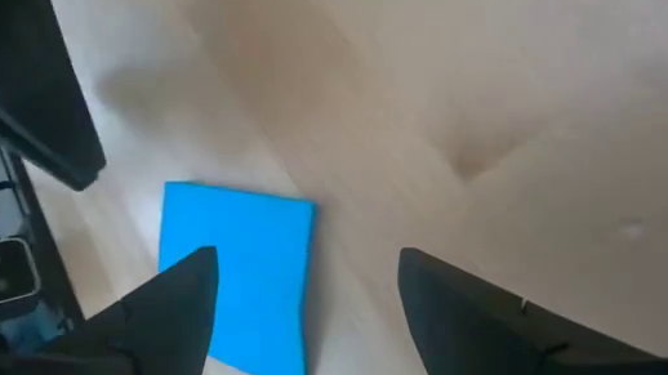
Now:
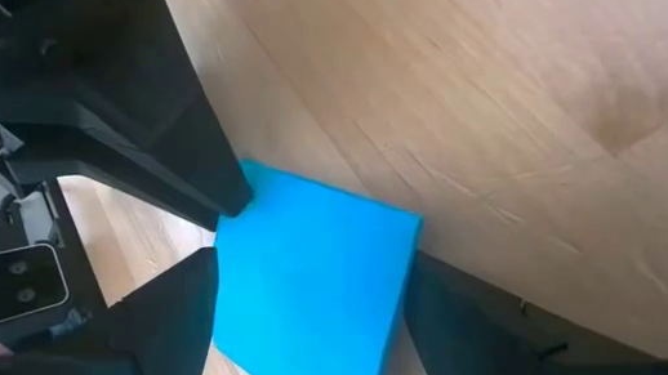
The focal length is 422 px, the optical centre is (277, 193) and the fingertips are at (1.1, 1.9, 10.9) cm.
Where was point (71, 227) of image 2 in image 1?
[42, 224]
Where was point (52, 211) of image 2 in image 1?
[23, 208]
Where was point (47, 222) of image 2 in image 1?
[17, 217]
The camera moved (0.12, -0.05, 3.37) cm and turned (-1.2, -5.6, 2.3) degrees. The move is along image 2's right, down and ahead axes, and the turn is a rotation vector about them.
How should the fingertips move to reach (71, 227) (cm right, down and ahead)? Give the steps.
Same point in image 1: (42, 224)
Lens distortion: small
Without the rotation = (42, 224) rotated by (1.2, 5.6, -2.3) degrees = (95, 222)
Shift in x = 95 - 71 = 24 px
Pixels from centre = 95 - 277 = -182 px
Depth = (focal length * move right - pixels from centre * move ahead) / shift = (422 * 0.12 - (-182) * 3.37) / 24 = (50.64 - (-613.34)) / 24 = 663.98 / 24 = 27.7 cm
Right of the camera = (x - centre x) * depth / focal length = (71 - 277) * 27.7 / 422 = -13.5 cm
Down from the camera = (y - centre y) * depth / focal length = (227 - 193) * 27.7 / 422 = 2.2 cm
From the fingertips = (right, down, depth) - fingertips = (-13.5, 2.2, 27.7) - (1.1, 1.9, 10.9) = (-14.6, 0.3, 16.8) cm
If I closed now, would that point be between the fingertips? no
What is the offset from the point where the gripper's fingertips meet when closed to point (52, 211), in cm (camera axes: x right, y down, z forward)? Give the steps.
Same point in image 1: (23, 208)
Lens distortion: small
Without the rotation = (23, 208) rotated by (1.2, 5.6, -2.3) degrees = (77, 207)
Shift in x = 77 - 52 = 25 px
Pixels from centre = 77 - 277 = -200 px
Depth = (focal length * move right - pixels from centre * move ahead) / shift = (422 * 0.12 - (-200) * 3.37) / 25 = (50.64 - (-674)) / 25 = 724.64 / 25 = 29.0 cm
Right of the camera ≈ -15.6 cm
Down from the camera ≈ 1.3 cm
From the fingertips = (right, down, depth) - fingertips = (-15.6, 1.3, 29.0) - (1.1, 1.9, 10.9) = (-16.7, -0.6, 18.1) cm
If I closed now, would that point be between the fingertips? no
